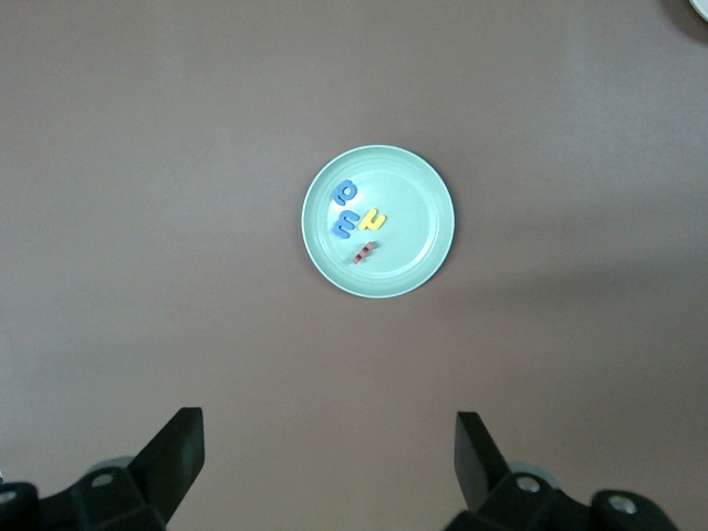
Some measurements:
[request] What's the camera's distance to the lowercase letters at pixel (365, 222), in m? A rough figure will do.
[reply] roughly 0.58 m
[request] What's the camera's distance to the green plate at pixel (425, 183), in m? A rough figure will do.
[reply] roughly 0.56 m
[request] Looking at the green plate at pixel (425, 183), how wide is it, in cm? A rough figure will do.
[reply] roughly 20 cm
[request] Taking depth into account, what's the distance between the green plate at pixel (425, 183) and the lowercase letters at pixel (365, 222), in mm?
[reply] roughly 94 mm
